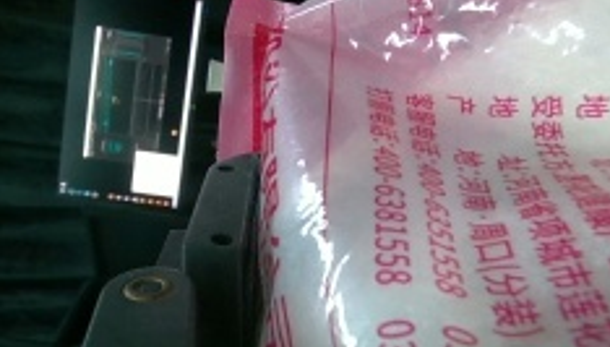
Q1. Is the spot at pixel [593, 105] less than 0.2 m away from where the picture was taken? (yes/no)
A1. Yes.

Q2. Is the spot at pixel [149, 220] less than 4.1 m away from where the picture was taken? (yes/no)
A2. Yes.

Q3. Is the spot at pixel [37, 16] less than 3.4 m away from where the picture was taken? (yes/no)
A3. Yes.

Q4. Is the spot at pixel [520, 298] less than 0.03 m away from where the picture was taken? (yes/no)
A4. No.

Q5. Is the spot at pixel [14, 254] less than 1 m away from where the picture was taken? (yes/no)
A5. No.

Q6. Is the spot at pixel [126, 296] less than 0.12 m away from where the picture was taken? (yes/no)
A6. Yes.

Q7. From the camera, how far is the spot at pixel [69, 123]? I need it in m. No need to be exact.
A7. 1.7

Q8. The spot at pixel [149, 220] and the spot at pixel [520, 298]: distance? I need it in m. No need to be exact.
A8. 1.9

